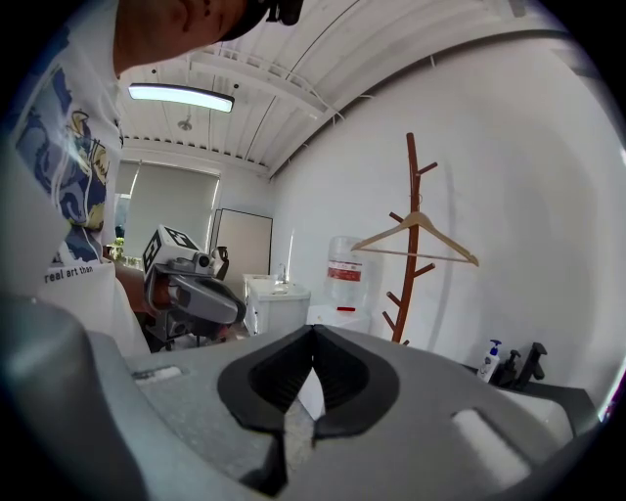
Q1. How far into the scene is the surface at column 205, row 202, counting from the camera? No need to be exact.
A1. about 2.43 m

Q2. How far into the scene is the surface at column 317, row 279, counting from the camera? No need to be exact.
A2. about 1.38 m

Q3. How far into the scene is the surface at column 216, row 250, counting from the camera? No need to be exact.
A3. about 1.69 m

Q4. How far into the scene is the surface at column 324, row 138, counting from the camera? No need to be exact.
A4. about 1.60 m

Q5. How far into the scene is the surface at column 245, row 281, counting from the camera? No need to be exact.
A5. about 1.78 m

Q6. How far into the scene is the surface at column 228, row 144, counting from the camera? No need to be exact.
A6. about 2.14 m

